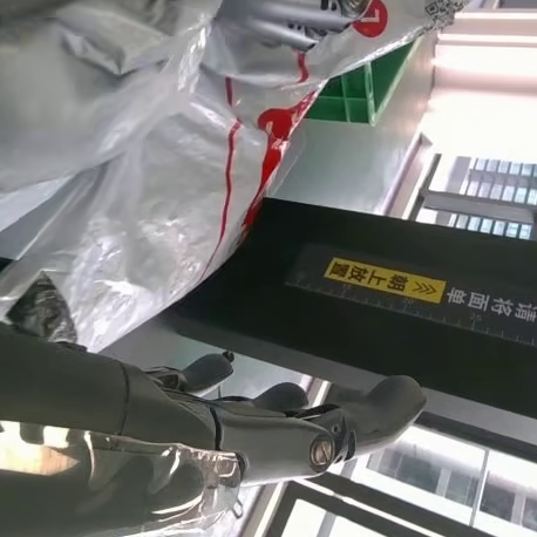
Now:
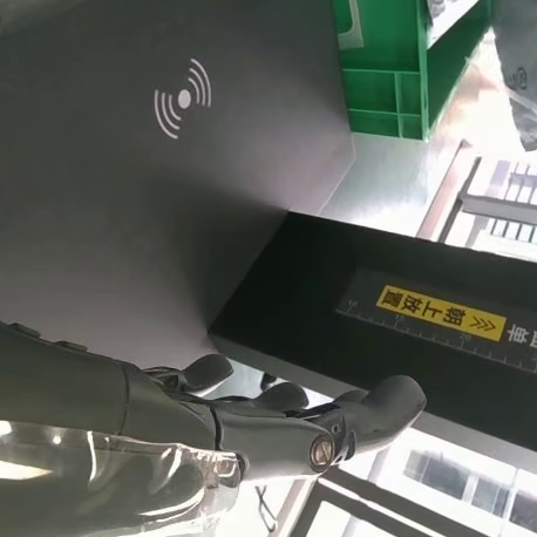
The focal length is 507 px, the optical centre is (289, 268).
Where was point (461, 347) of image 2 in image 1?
[404, 311]
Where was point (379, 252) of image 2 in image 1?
[326, 227]
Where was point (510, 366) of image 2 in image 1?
[449, 325]
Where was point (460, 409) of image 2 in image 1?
[403, 368]
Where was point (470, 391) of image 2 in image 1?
[413, 350]
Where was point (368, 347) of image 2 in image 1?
[316, 316]
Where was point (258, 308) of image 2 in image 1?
[210, 286]
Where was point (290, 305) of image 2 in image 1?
[241, 281]
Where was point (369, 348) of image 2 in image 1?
[318, 317]
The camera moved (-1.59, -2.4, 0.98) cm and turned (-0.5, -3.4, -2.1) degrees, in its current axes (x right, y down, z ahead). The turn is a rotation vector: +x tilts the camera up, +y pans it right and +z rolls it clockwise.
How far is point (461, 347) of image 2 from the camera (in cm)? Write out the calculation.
In image 1: (404, 311)
Lens distortion: small
Without the rotation = (404, 311) rotated by (0.5, 3.4, 2.1) degrees = (434, 312)
Disparity in y = 312 - 347 = -35 px
Pixels from centre = 312 - 268 = 44 px
Depth = (focal length * move down - pixels from centre * move ahead) / disparity = (507 * (-2.4) - 44 * 0.98) / (-35) = (-1216.8 - 43.12) / (-35) = -1259.92 / (-35) = 36.0 cm
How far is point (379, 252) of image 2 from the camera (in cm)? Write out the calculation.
In image 1: (326, 227)
Lens distortion: small
Without the rotation = (326, 227) rotated by (0.5, 3.4, 2.1) degrees = (358, 224)
Disparity in y = 224 - 252 = -28 px
Pixels from centre = 224 - 268 = -44 px
Depth = (focal length * move down - pixels from centre * move ahead) / disparity = (507 * (-2.4) - (-44) * 0.98) / (-28) = (-1216.8 - (-43.12)) / (-28) = -1173.68 / (-28) = 41.9 cm
